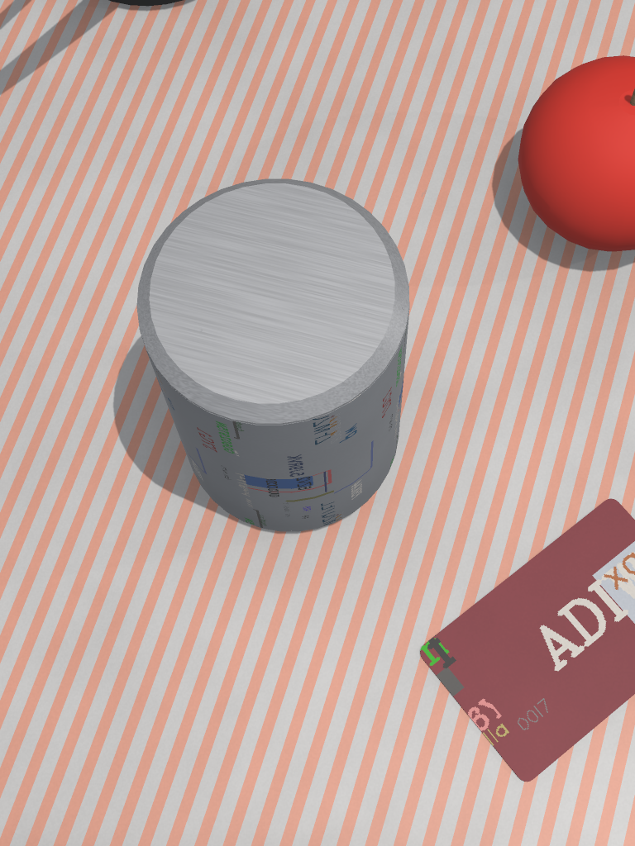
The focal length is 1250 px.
camera-to-can at (279, 349) distance - 0.329 m
the point at (241, 317)/the card at (548, 644) closer to camera - the point at (241, 317)
estimated 3D distance, the can at (279, 349) to the point at (378, 385) - 0.029 m
dist the card at (548, 644) to the point at (241, 317) - 0.158 m
